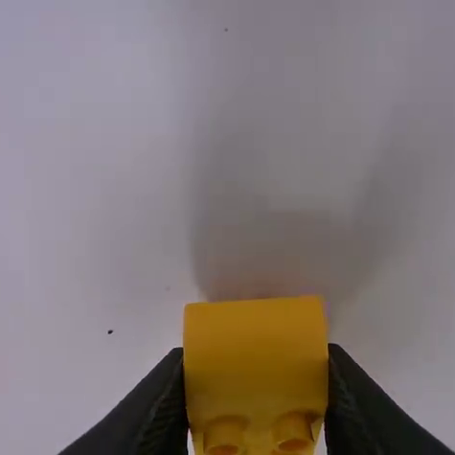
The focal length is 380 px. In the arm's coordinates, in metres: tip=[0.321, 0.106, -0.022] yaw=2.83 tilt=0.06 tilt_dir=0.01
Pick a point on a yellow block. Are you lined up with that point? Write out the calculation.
Yellow block: pixel (255, 353)
Where the gripper would land: (257, 367)
Error right in the image: about 0.001 m
Error up in the image: about 0.014 m
Image right, in the arm's axes = (cos(yaw), sin(yaw)) = (cos(2.83), sin(2.83)) = (-0.952, 0.307)
Image up, in the arm's axes = (-sin(yaw), cos(yaw)) = (-0.307, -0.952)
Move = error right * image right + error up * image up = 0.001 * (-0.952, 0.307) + 0.014 * (-0.307, -0.952) = (-0.005, -0.013) m
Goal = tip + move = (0.321, 0.106) + (-0.005, -0.013) = (0.316, 0.093) m
Length of the move = sqrt((-0.005)^2 + (-0.013)^2) = 0.014 m
Lined up (within 0.02 m)? 0.014 < 0.02, so yes
